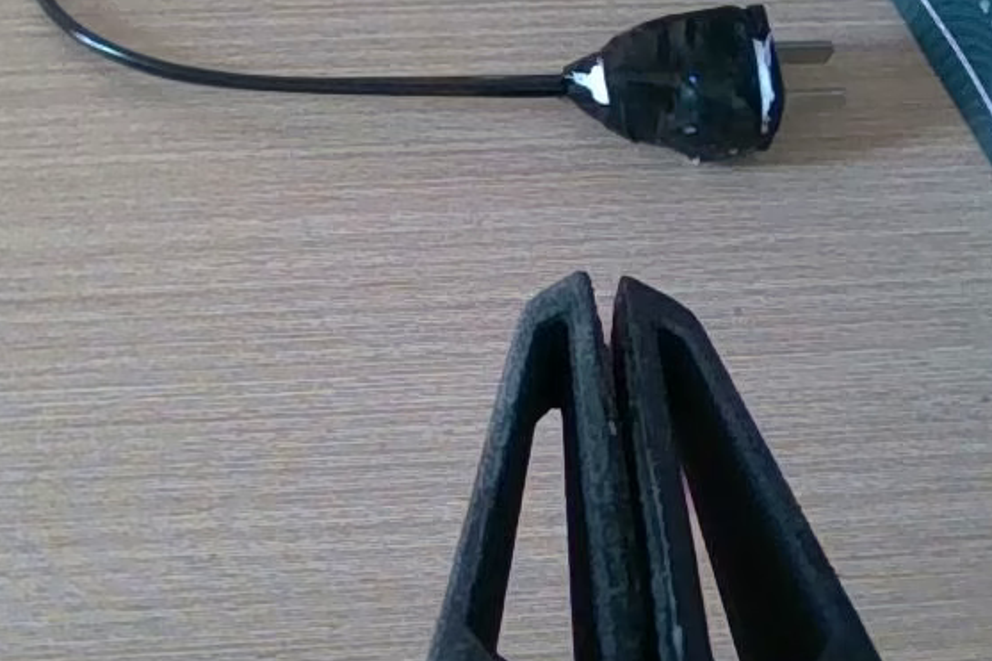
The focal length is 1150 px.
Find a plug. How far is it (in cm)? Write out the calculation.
Location: (683, 89)
Edges: (689, 12), (716, 159)
Span in pixels = √((716 − 689)² + (159 − 12)²) = 149 px
Real span ≈ 3.0 cm
Depth = focal length × real span / span in pixels = 1150 × 3.0 / 149 = 23.2 cm
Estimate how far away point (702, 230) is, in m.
0.24
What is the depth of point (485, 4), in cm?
25.7
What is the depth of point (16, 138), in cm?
24.0
